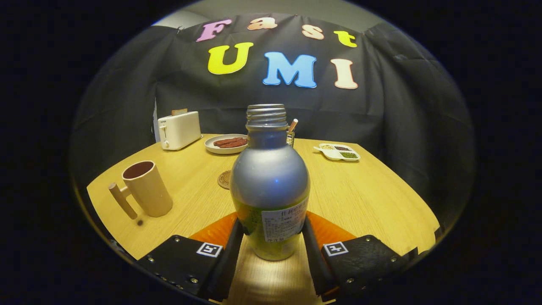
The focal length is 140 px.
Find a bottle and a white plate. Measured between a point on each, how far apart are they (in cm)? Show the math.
Bottle: pixel (269, 183), depth ≈ 8.1 cm
White plate: pixel (213, 148), depth ≈ 46.1 cm
Offset in the image plane ≈ 22.1 cm
Depth offset = 46.1 − 8.1 = 38.0 cm
Distance = √(offset in the image plane² + depth offset²) = √(22.1² + 38.0²) = 44.0 cm
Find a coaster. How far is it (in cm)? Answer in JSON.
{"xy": [225, 176], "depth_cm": 33.3}
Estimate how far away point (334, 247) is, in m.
0.07
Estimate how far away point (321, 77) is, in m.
0.66
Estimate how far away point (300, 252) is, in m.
0.15
